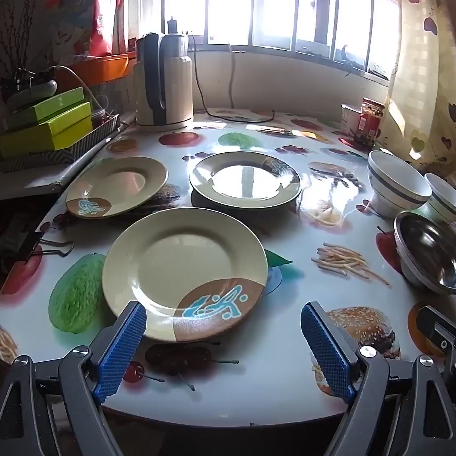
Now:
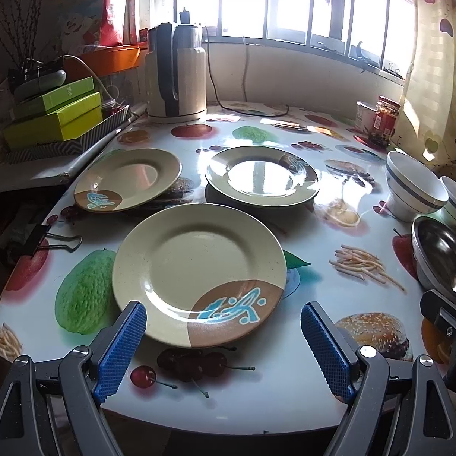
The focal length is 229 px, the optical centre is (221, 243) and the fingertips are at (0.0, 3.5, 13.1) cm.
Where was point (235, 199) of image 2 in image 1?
[219, 203]
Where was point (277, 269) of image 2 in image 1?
[258, 267]
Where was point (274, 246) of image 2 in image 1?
[256, 245]
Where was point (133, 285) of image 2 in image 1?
[122, 286]
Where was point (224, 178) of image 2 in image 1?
[209, 183]
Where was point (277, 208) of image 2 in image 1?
[260, 209]
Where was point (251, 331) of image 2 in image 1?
[233, 325]
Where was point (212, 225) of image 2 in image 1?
[196, 228]
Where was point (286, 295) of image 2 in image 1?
[268, 292]
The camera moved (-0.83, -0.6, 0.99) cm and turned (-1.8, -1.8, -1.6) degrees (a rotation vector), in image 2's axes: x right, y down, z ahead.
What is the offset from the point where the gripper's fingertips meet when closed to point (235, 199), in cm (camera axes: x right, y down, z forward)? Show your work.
Match in image 1: (219, 203)
Lens distortion: small
Corrected for the turn = (219, 203) rotated by (1.8, 1.8, 1.6) degrees = (227, 196)
Shift in x = 227 - 235 = -8 px, too small to triangulate
Estimated depth ≈ 23.6 cm
Right of the camera = (x - centre x) × depth / focal length = (235 - 221) × 23.6 / 229 = 1.4 cm
Down from the camera = (y - centre y) × depth / focal length = (199 - 243) × 23.6 / 229 = -4.5 cm
From the fingertips = (right, down, depth) - fingertips = (1.4, -4.5, 23.6) - (0.0, 3.5, 13.1) = (1.4, -8.0, 10.5) cm
If I closed now, would that point be between the fingertips? no
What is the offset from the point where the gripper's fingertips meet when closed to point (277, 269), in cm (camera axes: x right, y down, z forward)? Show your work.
Match in image 1: (258, 267)
Lens distortion: small
Corrected for the turn = (258, 267) rotated by (1.8, 1.8, 1.6) degrees = (265, 261)
Shift in x = 265 - 277 = -12 px
Pixels from centre = 265 - 221 = 44 px
Depth = (focal length × move right - pixels from centre × move ahead) / shift = (229 × (-0.83) - 44 × 0.99) / (-12) = (-190.07 - 43.56) / (-12) = -233.63 / (-12) = 19.5 cm
Right of the camera ≈ 4.9 cm
Down from the camera ≈ 2.3 cm
From the fingertips = (right, down, depth) - fingertips = (4.9, 2.3, 19.5) - (0.0, 3.5, 13.1) = (4.9, -1.2, 6.4) cm
If I closed now, would that point be between the fingertips? no
